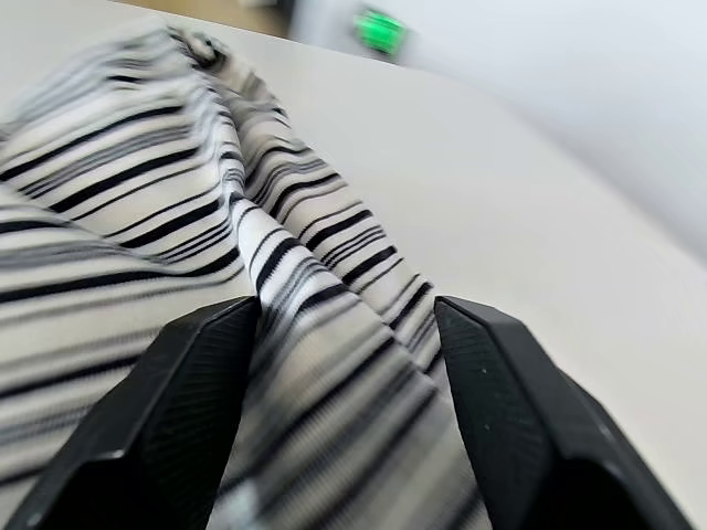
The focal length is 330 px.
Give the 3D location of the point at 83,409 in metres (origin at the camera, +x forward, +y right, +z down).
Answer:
(0.071, -0.056, 0.026)

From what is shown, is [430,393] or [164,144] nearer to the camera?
[430,393]

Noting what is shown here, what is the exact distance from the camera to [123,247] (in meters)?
0.106

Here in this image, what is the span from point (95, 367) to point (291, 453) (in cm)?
4.9

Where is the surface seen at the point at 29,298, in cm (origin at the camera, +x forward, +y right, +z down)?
(7.8, -7.6, 0.3)

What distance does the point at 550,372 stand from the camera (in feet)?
0.193

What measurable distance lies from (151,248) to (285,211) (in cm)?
5.3

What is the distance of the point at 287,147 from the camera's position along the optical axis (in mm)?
168

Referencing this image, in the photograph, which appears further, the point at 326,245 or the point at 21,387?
the point at 326,245

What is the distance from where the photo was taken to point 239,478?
7.7 cm

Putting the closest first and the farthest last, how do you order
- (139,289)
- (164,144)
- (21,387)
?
(21,387), (139,289), (164,144)

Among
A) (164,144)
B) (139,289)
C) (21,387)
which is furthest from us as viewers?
(164,144)

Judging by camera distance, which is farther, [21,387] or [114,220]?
[114,220]

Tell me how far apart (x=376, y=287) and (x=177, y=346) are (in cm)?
7.9

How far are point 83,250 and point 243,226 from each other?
45mm

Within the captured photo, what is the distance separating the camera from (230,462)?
0.253 feet

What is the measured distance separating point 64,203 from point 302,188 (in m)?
0.086

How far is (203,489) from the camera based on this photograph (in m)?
0.066

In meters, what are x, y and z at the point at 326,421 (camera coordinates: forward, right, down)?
(0.081, -0.006, 0.033)

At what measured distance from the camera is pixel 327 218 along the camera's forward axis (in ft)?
0.480

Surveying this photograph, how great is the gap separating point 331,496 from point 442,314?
0.049 metres

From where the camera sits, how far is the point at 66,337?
3.02 inches

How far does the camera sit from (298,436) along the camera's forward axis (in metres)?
0.079
